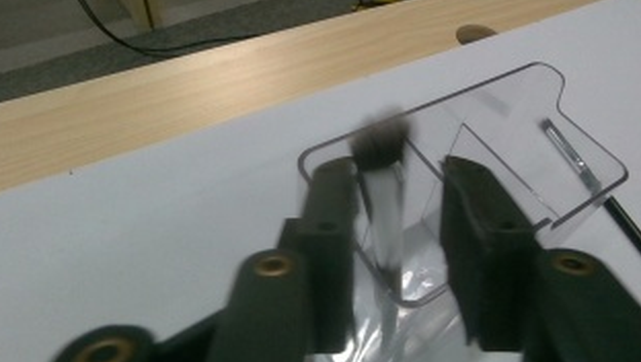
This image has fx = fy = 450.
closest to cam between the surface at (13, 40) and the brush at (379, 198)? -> The brush at (379, 198)
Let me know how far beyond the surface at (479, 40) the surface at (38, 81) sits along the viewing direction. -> 34.1 in
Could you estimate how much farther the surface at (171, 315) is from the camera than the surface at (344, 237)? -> 5.2 in
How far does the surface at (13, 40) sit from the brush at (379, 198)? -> 59.3 in
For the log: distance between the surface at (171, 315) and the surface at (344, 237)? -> 6.3 in
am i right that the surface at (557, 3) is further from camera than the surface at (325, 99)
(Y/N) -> Y
